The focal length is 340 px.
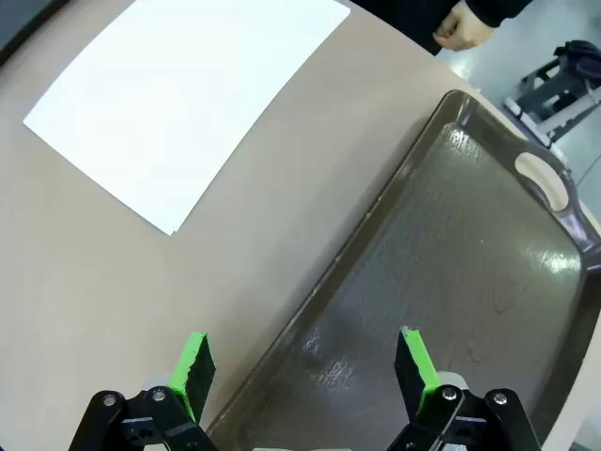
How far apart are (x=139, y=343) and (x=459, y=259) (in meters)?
0.268

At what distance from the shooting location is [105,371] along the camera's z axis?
0.717ft

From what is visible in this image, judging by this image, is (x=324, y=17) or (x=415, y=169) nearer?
(x=415, y=169)

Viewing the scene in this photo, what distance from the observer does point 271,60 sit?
0.284 m

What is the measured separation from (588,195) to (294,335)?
2093 millimetres

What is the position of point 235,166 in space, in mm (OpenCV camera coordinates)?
(-53, -54, 261)

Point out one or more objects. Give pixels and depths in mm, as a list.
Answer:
- white sheet (189, 104): 265 mm

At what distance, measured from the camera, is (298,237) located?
0.259 meters

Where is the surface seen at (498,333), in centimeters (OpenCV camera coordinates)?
(17.8, 8.9, 26.3)

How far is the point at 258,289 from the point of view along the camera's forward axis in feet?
0.813

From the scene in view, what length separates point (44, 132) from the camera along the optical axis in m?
0.241

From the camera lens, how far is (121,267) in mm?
235

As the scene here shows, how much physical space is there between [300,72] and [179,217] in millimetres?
168

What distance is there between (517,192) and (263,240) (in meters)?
0.254

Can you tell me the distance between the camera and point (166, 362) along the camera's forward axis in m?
0.228

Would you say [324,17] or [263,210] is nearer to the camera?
[263,210]

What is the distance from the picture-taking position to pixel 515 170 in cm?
29.5

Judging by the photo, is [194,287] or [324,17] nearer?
[194,287]
